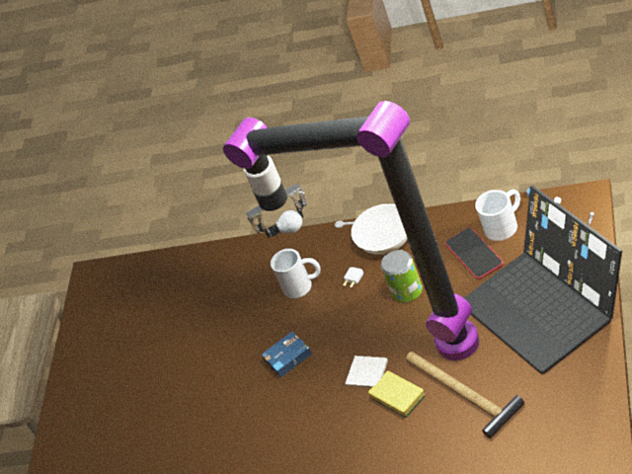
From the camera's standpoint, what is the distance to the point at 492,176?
16.003ft

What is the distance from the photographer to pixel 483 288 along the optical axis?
3710mm

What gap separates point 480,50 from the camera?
207.92 inches

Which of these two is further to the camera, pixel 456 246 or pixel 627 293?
pixel 627 293

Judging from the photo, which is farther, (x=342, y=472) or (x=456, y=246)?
(x=456, y=246)

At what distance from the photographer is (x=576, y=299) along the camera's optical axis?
360.8 centimetres

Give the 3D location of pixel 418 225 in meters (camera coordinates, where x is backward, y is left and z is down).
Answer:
(-3.313, -0.211, -0.023)

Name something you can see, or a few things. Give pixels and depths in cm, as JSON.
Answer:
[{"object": "phone", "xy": [474, 253], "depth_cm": 379.7}, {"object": "laptop", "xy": [551, 286], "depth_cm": 365.5}]

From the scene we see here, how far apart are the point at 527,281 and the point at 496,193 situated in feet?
0.807

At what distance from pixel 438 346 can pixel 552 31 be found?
1.944m

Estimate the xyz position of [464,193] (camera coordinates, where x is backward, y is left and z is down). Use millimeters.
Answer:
(-4863, -450, -133)

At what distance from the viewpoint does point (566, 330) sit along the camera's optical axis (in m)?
3.558

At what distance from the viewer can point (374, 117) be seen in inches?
123.16

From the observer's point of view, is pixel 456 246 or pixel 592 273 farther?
pixel 456 246

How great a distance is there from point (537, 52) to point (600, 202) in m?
1.486

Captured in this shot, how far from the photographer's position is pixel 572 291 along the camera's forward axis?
11.903 ft

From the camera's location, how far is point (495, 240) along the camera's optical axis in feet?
12.523

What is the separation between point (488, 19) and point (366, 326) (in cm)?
193.2
